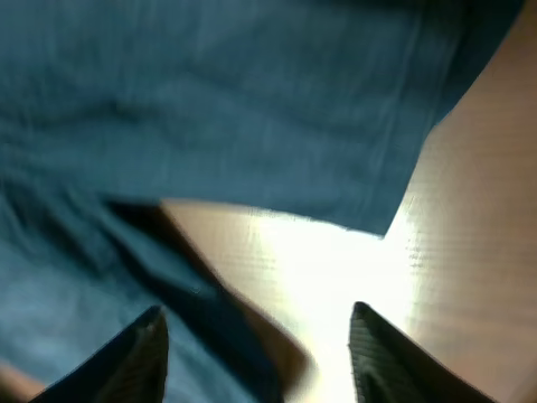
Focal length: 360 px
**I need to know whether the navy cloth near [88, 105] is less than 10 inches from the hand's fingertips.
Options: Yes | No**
Yes

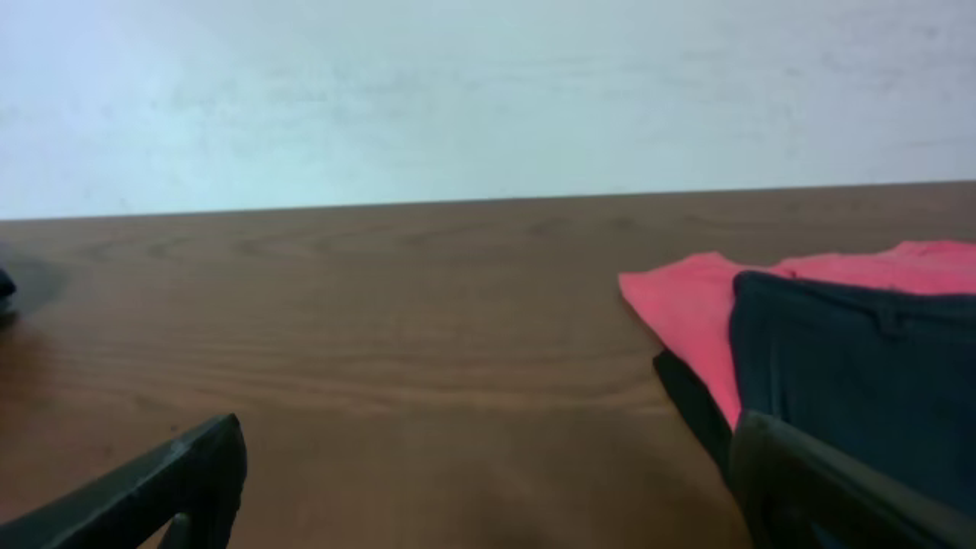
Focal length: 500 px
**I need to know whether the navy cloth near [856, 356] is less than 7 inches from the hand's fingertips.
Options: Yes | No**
No

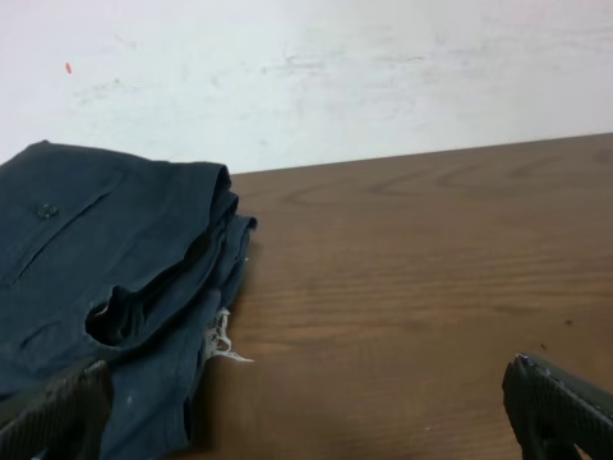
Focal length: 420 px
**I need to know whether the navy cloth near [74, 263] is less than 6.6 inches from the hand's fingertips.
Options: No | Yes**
No

